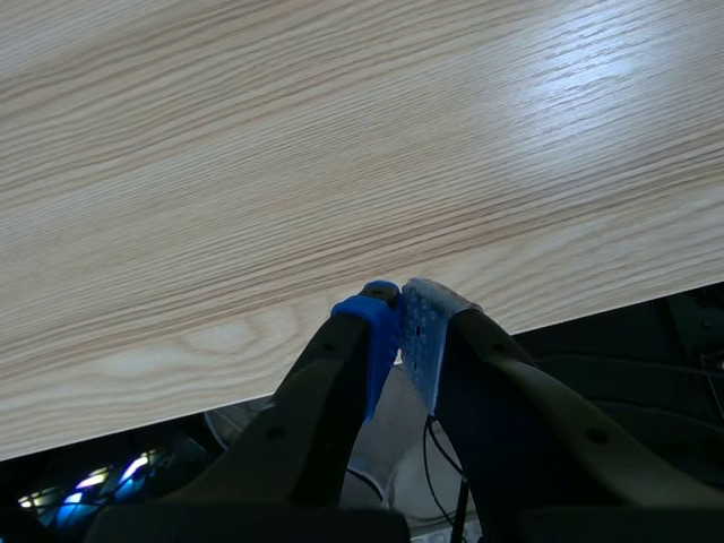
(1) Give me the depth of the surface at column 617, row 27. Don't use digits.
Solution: one hundred seventy-two millimetres
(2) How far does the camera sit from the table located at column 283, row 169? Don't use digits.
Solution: one hundred ninety-six millimetres
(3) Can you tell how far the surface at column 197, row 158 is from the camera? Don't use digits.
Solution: two hundred six millimetres
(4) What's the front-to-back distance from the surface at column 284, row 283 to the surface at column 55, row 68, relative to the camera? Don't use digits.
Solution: forty-two millimetres
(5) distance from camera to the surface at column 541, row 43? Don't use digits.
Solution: one hundred seventy-eight millimetres
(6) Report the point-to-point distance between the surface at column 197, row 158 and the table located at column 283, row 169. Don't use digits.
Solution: forty-four millimetres
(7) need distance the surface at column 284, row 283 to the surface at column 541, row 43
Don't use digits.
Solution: one hundred forty-three millimetres
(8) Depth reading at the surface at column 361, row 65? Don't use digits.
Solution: one hundred ninety-four millimetres
